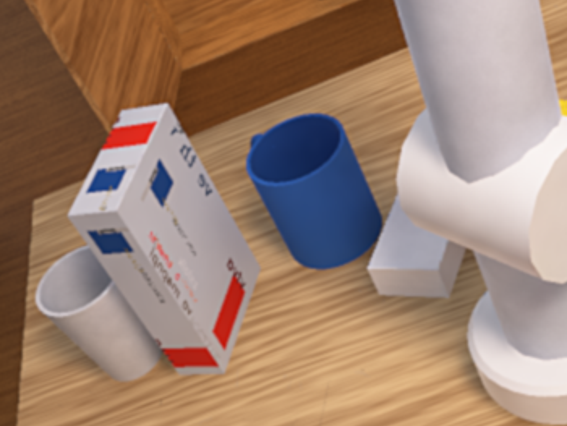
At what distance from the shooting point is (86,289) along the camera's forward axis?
768 millimetres

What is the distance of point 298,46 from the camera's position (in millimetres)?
2436

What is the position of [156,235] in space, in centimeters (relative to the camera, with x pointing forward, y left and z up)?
(67.2, 8.0, -1.4)

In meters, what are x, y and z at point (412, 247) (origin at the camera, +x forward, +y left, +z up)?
(0.715, -0.085, -0.023)

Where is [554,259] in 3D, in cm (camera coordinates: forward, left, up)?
(52.3, -13.1, -2.3)

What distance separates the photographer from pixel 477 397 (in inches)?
25.41

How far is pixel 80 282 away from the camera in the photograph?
2.507ft

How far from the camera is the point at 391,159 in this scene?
83.4 cm

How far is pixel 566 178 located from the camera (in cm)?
50.7

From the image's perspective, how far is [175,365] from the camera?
74.3 cm

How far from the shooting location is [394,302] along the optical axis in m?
0.73

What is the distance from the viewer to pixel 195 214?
0.72 metres
